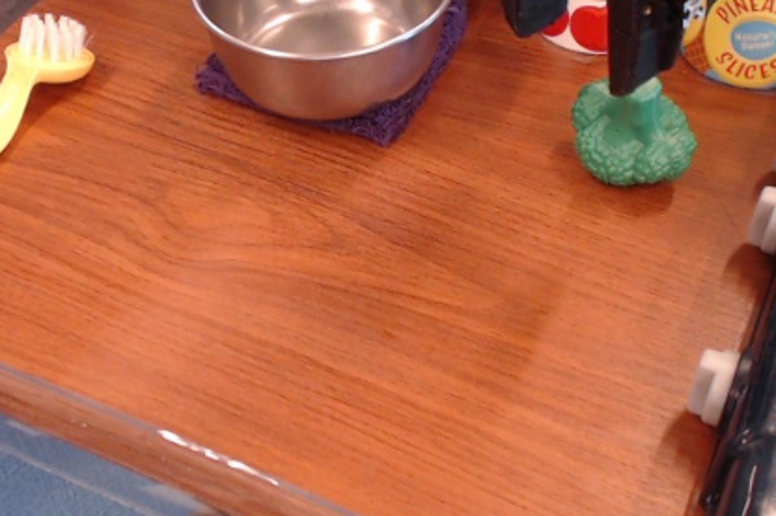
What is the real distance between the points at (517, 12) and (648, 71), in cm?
6.0
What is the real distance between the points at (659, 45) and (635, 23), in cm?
3.1
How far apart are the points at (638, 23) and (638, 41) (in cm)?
0.8
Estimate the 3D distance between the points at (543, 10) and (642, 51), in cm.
7.0
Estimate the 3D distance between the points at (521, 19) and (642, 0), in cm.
7.8
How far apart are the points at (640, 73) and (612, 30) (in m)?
0.019
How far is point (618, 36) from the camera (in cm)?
39.3
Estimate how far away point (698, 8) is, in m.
0.378
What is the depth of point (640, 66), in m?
0.397
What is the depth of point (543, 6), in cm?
45.0
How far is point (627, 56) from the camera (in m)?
0.396
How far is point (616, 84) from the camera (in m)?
0.412
